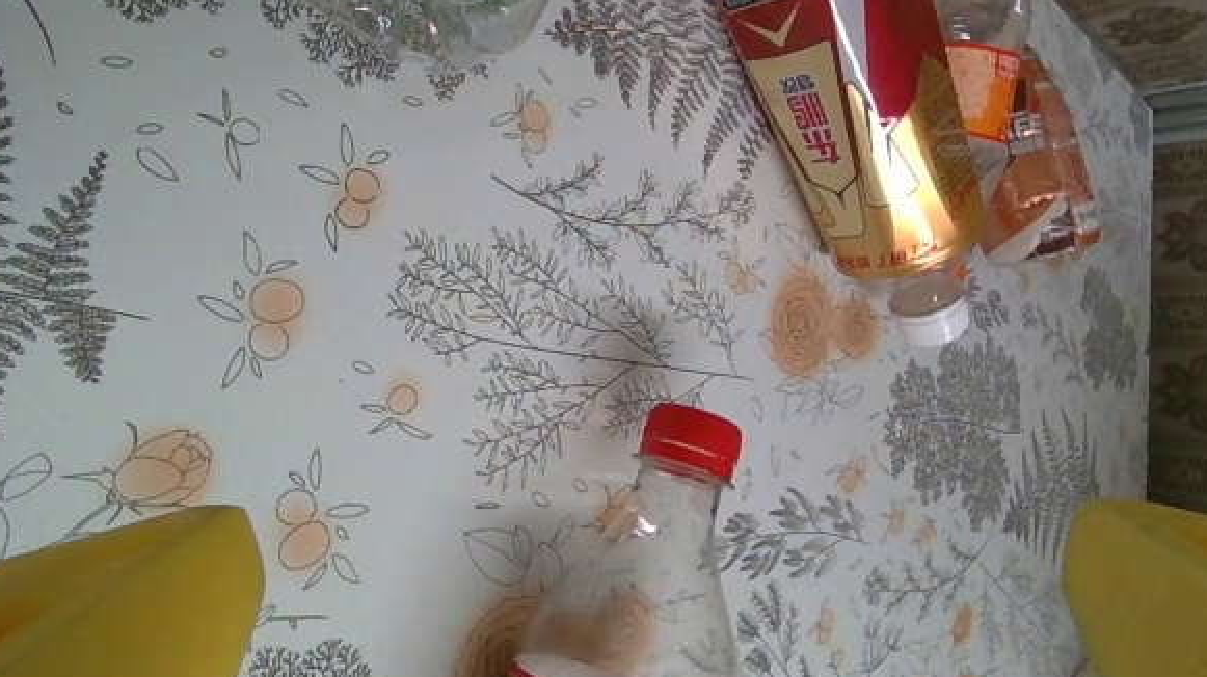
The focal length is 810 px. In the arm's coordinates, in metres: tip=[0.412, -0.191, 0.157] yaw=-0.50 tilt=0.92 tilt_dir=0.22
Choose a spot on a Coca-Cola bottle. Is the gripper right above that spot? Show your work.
Coca-Cola bottle: pixel (626, 659)
Going straight down, the gripper lands at: (251, 437)
Gap right in the picture ≈ 0.081 m
Gap up in the picture ≈ -0.063 m
Picture right, in the arm's axes = (cos(yaw), sin(yaw)) = (cos(-0.50), sin(-0.50)) = (0.878, -0.479)
Picture up, in the arm's axes = (-sin(yaw), cos(yaw)) = (0.479, 0.878)
Move = gap right × picture right + gap up × picture up = 0.081 × (0.878, -0.479) + (-0.063) × (0.479, 0.878) = (0.041, -0.094) m
New position = tip + move = (0.412, -0.191) + (0.041, -0.094) = (0.453, -0.285) m
Length of the move = √(0.041² + (-0.094)²) = 0.103 m
Lined up (within 0.02 m)? 0.103 ≥ 0.02, so no
